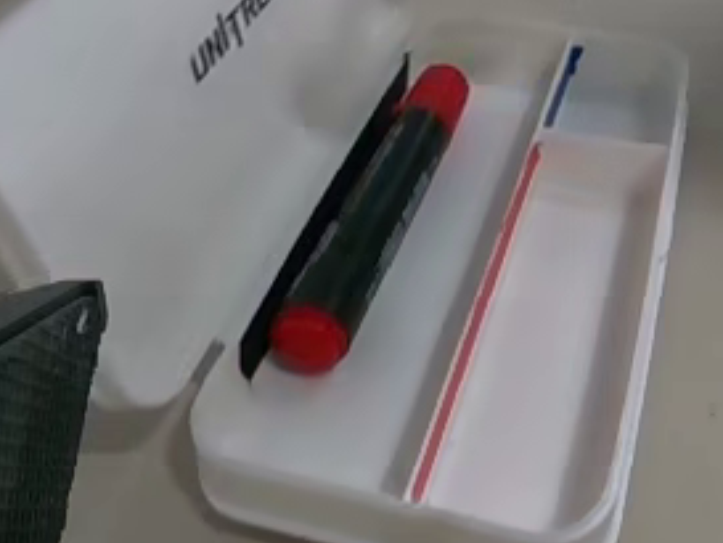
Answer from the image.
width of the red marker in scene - 0.6 inches.
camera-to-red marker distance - 8.6 inches.
